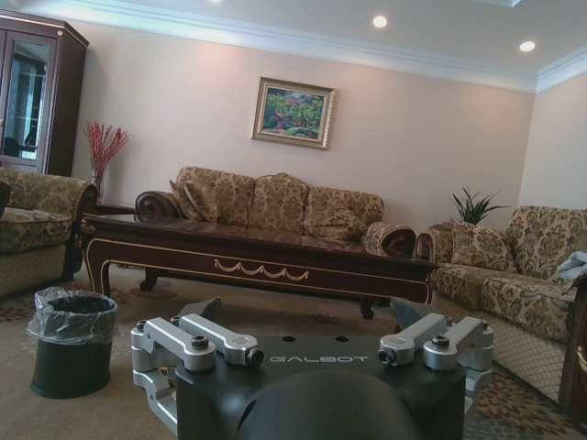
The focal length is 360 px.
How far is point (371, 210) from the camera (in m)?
3.483
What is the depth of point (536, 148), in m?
3.754
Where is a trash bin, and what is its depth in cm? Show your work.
Pixel: (74, 342)
Endpoints: (63, 397), (76, 290)
Size in pixels = sqrt((76 - 63)^2 + (397 - 290)^2) = 108 px
True size: about 34.2 cm
Distance from the camera = focal length * true size / size in pixels = 360 * 34.2 / 108 = 114.0 cm
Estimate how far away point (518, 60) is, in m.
3.669
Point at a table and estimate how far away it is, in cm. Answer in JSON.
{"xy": [258, 258], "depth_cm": 170.5}
